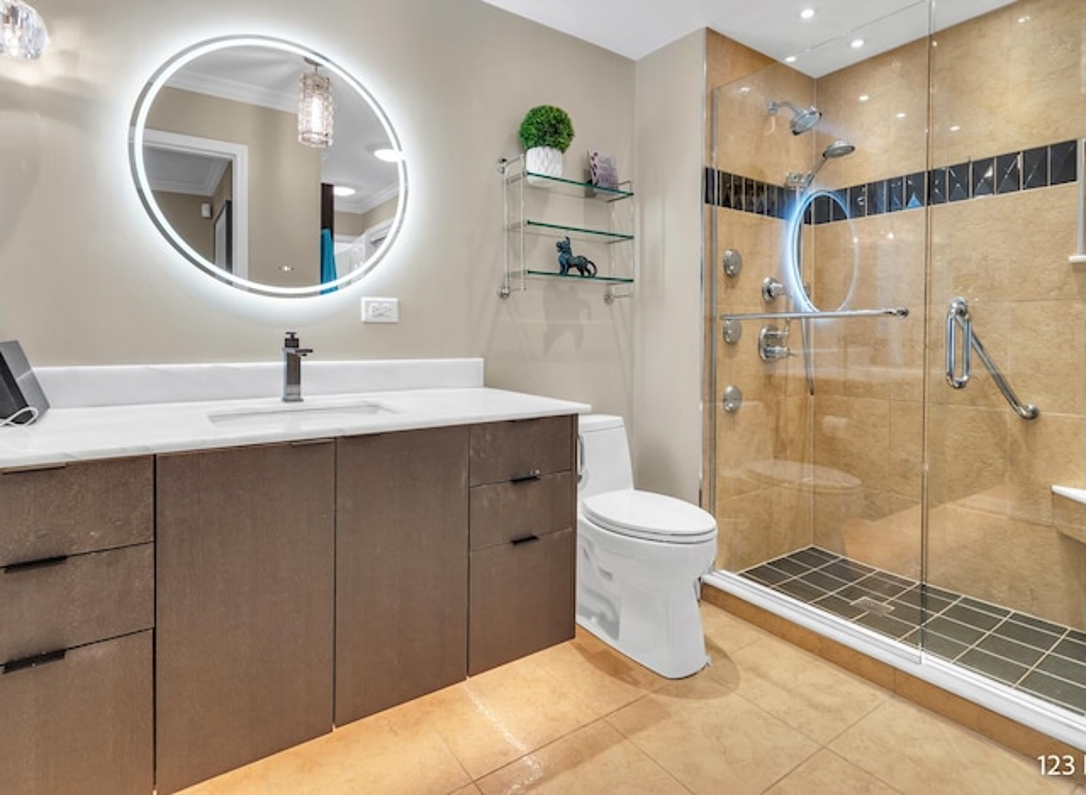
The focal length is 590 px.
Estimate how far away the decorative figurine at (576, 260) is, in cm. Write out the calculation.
Edges: (556, 241), (593, 277)
Real size ≈ 20.8 cm
Apparent size = √((593 - 556)² + (277 - 241)²) = 52 px
Depth = focal length · real size / apparent size = 590 · 20.8 / 52 = 236.0 cm
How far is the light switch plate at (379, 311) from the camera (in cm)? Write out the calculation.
Edges: (360, 310), (399, 310)
Real size ≈ 13.4 cm
Apparent size = 399 - 360 = 39 px
Depth = focal length · real size / apparent size = 590 · 13.4 / 39 = 202.7 cm
